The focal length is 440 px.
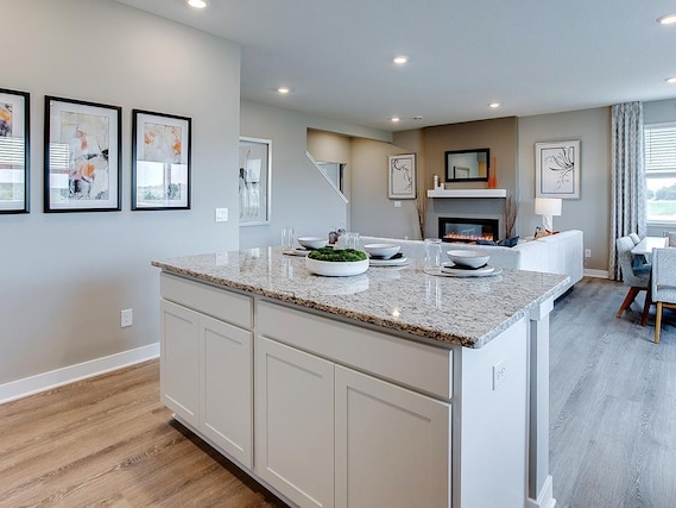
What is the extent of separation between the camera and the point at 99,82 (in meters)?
2.94

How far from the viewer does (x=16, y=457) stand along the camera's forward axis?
6.88ft

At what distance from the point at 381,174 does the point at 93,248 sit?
6783mm

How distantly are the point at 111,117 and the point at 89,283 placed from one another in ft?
3.67

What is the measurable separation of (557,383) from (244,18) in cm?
338

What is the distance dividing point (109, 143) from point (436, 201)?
6.45 meters

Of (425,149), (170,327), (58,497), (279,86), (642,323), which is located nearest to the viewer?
(58,497)

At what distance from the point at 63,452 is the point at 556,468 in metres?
2.30

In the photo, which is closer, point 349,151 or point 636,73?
point 636,73

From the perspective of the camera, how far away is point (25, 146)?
263 cm

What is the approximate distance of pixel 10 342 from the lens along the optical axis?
2694 mm

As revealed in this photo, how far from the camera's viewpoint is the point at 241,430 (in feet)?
6.09

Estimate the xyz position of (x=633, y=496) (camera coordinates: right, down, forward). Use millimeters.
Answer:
(1209, 990, 1790)

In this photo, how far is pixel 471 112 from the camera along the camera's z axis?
6.90 metres

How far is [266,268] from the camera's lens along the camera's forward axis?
84.2 inches

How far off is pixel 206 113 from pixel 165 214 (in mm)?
867

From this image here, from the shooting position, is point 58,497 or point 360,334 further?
point 58,497

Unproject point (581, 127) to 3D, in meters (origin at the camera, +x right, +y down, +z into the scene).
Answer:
(3.75, -1.94, 6.75)

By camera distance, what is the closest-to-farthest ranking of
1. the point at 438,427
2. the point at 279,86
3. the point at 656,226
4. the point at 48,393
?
the point at 438,427 → the point at 48,393 → the point at 279,86 → the point at 656,226

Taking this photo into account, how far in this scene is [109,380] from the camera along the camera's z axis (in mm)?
2981

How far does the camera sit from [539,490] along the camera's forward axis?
64.2 inches

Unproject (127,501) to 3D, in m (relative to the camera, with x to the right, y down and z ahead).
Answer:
(-0.84, 0.99, 1.78)
